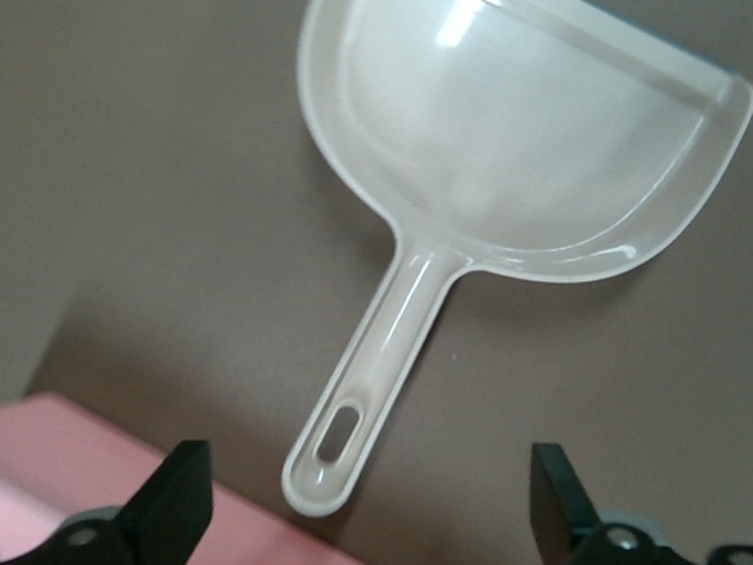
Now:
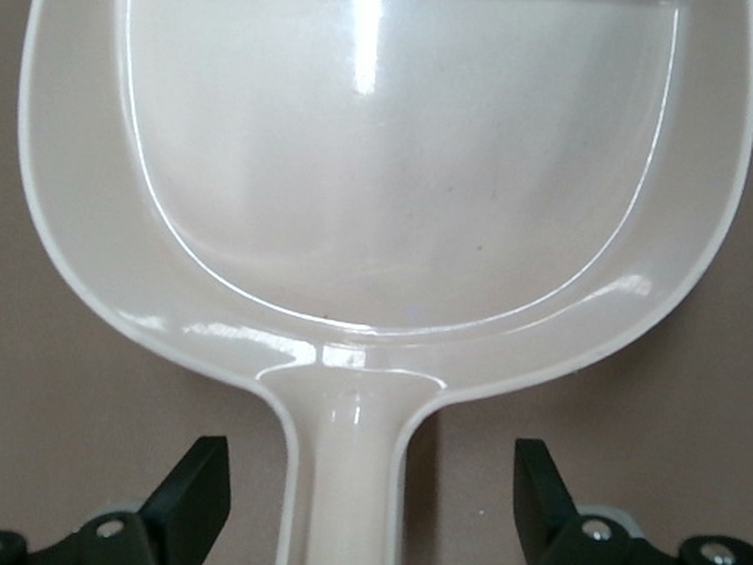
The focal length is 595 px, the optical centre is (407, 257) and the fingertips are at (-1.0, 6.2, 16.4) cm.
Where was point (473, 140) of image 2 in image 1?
[550, 142]
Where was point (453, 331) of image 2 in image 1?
[490, 250]
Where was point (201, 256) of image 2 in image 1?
[359, 138]
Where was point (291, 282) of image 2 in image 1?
[403, 175]
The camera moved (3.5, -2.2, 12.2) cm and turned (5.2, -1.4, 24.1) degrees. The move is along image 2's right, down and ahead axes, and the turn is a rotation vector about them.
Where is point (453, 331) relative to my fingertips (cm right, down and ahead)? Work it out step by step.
In image 1: (490, 250)
Lens distortion: small
Without the rotation = (490, 250) rotated by (-5.2, 1.4, -24.1) degrees = (506, 266)
Shift in y = 266 − 331 = -65 px
Pixels from centre = 266 − 257 = 9 px
Depth = (focal length × move down − pixels from centre × move ahead) / shift = (595 × (-2.2) − 9 × 12.2) / (-65) = (-1309 − 109.8) / (-65) = -1418.8 / (-65) = 21.8 cm
Right of the camera = (x − centre x) × depth / focal length = (453 − 407) × 21.8 / 595 = 1.7 cm
Down from the camera = (y − centre y) × depth / focal length = (331 − 257) × 21.8 / 595 = 2.7 cm
Offset = (right, down, depth) − fingertips = (1.7, 2.7, 21.8) − (-1.0, 6.2, 16.4) = (2.7, -3.5, 5.4) cm
Is that point where the fingertips would close? no
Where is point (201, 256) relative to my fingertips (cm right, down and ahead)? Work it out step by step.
In image 1: (359, 138)
Lens distortion: small
Without the rotation = (359, 138) rotated by (-5.2, 1.4, -24.1) degrees = (341, 218)
Shift in x = 341 − 201 = 140 px
Pixels from centre = 341 − 407 = -66 px
Depth = (focal length × move right − pixels from centre × move ahead) / shift = (595 × 3.5 − (-66) × 12.2) / 140 = (2082.5 − (-805.2)) / 140 = 2887.7 / 140 = 20.6 cm
Right of the camera = (x − centre x) × depth / focal length = (201 − 407) × 20.6 / 595 = -7.1 cm
Down from the camera = (y − centre y) × depth / focal length = (256 − 257) × 20.6 / 595 = 0.0 cm
Offset = (right, down, depth) − fingertips = (-7.1, 0.0, 20.6) − (-1.0, 6.2, 16.4) = (-6.1, -6.2, 4.2) cm
Is that point where the fingertips would close? no
